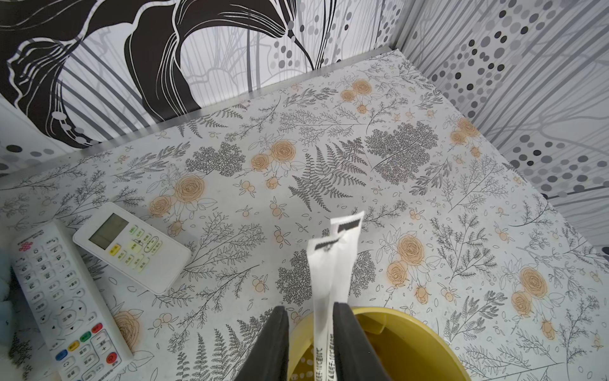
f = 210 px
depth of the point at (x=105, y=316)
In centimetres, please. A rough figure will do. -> Maybe 22 cm.
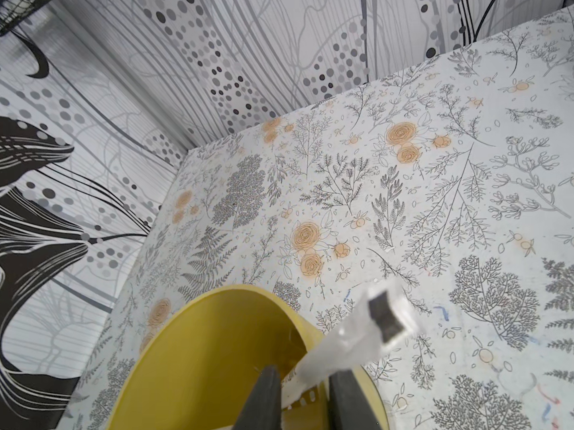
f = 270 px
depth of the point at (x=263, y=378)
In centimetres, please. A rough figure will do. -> Maybe 8 cm.
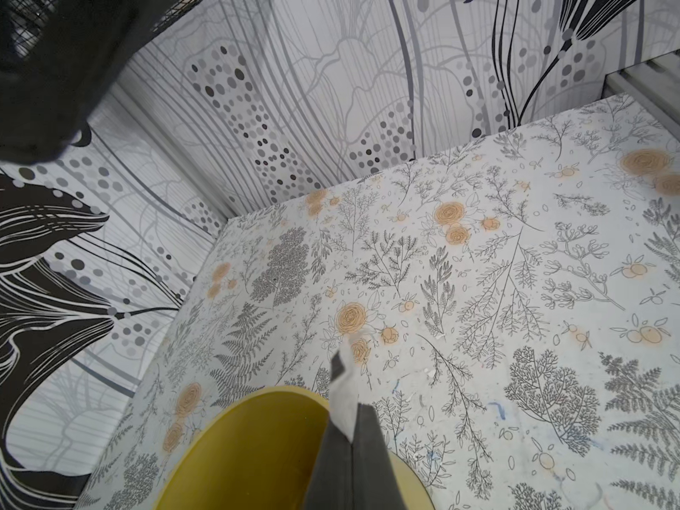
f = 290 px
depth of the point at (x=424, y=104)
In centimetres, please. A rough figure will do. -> Maybe 47 cm.
